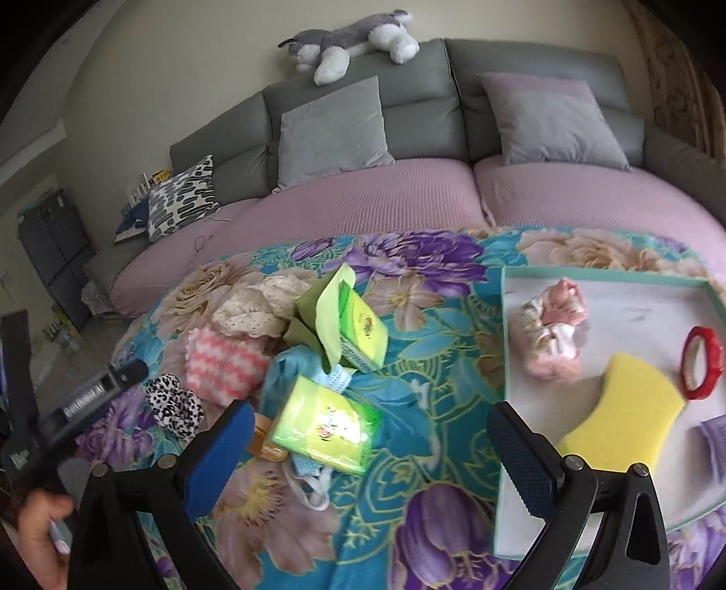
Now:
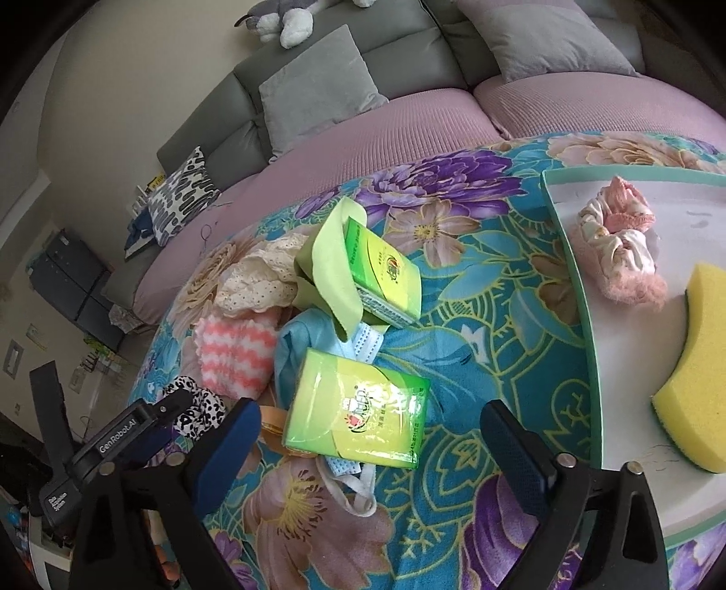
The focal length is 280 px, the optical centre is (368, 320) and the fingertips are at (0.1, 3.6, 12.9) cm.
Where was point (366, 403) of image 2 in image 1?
[334, 421]
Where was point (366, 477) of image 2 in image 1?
[323, 480]
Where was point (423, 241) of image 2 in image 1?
[395, 307]
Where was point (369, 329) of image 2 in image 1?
[341, 369]
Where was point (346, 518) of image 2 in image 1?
[301, 512]
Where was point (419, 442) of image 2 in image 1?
[366, 459]
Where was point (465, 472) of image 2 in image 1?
[399, 485]
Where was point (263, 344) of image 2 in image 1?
[251, 363]
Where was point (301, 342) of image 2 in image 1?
[291, 369]
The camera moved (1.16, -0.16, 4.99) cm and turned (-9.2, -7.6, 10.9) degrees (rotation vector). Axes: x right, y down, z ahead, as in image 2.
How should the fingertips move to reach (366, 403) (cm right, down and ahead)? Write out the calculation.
Same point in image 1: (334, 421)
Lens distortion: too large to triangulate
Estimated depth ≈ 11.7 cm
Right of the camera = (x - centre x) × depth / focal length = (366 - 368) × 11.7 / 280 = -0.1 cm
Down from the camera = (y - centre y) × depth / focal length = (403 - 320) × 11.7 / 280 = 3.5 cm
From the fingertips = (right, down, depth) - fingertips = (-0.1, 3.5, 11.7) - (0.1, 3.6, 12.9) = (-0.2, -0.1, -1.2) cm
If I closed now, would that point be between the fingertips? yes
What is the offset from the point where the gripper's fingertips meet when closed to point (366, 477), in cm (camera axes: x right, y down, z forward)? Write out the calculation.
Same point in image 1: (323, 480)
Lens distortion: too large to triangulate
Estimated depth ≈ 13.0 cm
Right of the camera ≈ -0.1 cm
Down from the camera ≈ 8.2 cm
From the fingertips = (right, down, depth) - fingertips = (-0.1, 8.2, 13.0) - (0.1, 3.6, 12.9) = (-0.2, 4.6, 0.1) cm
If I closed now, would that point be between the fingertips? no
